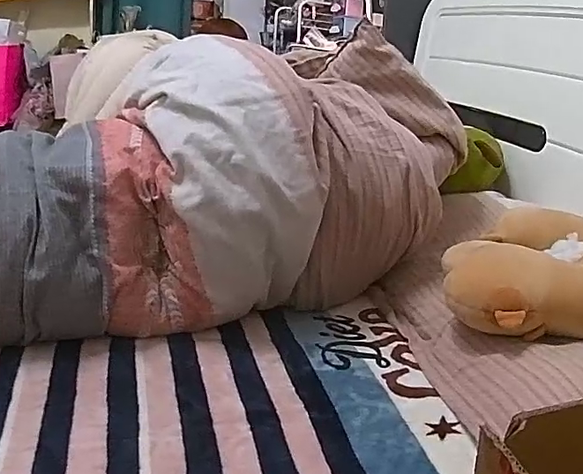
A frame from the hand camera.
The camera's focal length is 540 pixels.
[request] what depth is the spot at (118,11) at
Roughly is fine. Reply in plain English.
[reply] Around 2.59m.
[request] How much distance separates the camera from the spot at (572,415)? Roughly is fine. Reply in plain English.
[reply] Depth: 0.26m.
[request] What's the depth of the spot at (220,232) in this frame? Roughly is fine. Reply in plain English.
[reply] Estimated at 0.59m.
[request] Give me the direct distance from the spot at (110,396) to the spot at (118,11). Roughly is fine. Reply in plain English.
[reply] Looks like 2.58m.
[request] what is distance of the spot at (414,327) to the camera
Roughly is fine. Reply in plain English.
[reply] Roughly 0.69m.
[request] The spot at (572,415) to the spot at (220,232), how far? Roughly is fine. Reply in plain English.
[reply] ~0.42m
